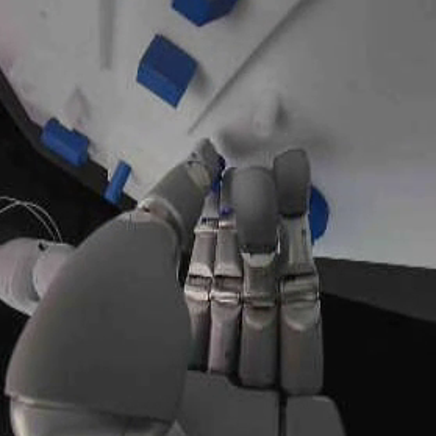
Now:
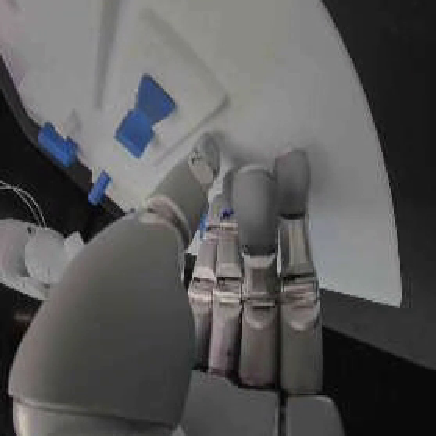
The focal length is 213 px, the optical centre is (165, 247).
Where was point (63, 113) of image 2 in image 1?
[64, 93]
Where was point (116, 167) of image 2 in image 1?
[137, 149]
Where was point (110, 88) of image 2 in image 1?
[125, 16]
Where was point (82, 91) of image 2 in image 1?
[84, 41]
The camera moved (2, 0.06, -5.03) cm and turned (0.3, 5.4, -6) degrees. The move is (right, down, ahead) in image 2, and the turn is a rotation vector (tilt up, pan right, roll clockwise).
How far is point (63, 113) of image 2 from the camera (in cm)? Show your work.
In image 1: (64, 93)
Lens distortion: too large to triangulate
Estimated depth: about 19.7 cm
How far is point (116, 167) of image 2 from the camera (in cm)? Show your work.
In image 1: (137, 149)
Lens distortion: too large to triangulate
Estimated depth: about 24.9 cm
